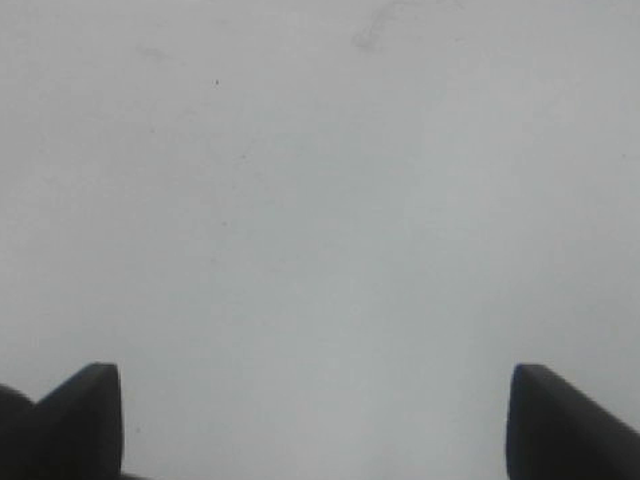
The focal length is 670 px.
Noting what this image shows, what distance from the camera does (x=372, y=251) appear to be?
380mm

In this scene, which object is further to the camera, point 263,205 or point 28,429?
point 263,205

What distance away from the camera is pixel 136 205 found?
38.4cm

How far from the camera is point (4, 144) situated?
397 millimetres

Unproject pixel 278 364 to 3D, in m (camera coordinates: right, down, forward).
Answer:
(-0.021, 0.064, 0.345)

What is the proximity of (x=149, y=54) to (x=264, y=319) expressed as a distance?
0.199 meters

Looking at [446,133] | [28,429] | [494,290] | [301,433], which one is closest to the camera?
[28,429]

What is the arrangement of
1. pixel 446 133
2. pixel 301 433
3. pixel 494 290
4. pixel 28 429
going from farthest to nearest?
pixel 446 133 → pixel 494 290 → pixel 301 433 → pixel 28 429

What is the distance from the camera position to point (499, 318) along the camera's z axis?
365mm

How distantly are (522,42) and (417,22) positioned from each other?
0.074 meters

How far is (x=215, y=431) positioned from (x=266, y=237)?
0.109 m

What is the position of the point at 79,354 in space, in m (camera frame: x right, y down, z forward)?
(-0.122, 0.058, 0.343)

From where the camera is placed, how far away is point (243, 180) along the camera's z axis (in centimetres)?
39.6

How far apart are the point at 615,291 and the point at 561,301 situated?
33 mm

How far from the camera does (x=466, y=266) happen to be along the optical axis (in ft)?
1.244

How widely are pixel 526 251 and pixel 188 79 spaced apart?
0.768ft

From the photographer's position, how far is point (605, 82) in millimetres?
453

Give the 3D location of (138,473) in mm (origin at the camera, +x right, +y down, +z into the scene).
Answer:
(-85, 110, 318)

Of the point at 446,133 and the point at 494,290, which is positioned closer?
the point at 494,290

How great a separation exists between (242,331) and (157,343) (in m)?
0.044

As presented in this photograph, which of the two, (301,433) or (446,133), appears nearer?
(301,433)

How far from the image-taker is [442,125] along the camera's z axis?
426mm

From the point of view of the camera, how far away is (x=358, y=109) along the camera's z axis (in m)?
0.427
